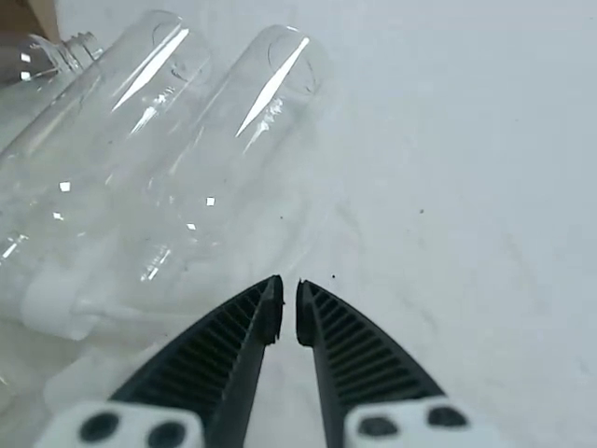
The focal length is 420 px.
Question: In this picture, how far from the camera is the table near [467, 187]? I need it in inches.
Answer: 8 inches.

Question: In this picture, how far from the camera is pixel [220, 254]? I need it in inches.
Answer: 7 inches.

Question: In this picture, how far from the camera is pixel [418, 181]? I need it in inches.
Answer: 8 inches.

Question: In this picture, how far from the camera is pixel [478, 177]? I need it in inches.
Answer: 8 inches.

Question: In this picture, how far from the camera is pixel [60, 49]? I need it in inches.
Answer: 7 inches.

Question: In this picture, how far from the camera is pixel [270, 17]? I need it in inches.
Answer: 9 inches.

